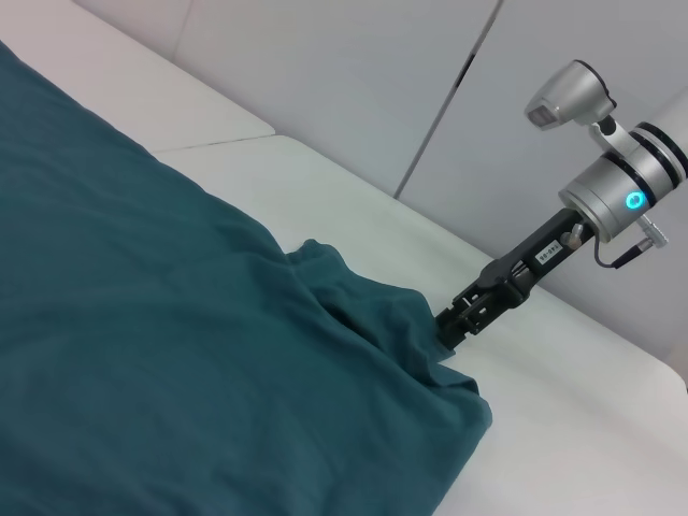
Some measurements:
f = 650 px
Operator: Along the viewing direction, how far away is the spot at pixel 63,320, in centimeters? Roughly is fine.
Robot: 37cm
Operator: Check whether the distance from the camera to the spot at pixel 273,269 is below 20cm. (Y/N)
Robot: N
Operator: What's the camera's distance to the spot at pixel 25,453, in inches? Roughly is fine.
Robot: 11in
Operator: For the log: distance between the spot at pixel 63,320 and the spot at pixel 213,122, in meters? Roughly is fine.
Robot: 0.46m
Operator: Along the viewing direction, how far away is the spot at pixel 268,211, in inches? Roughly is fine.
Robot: 25in
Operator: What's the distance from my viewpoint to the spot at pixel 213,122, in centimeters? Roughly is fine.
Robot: 78cm
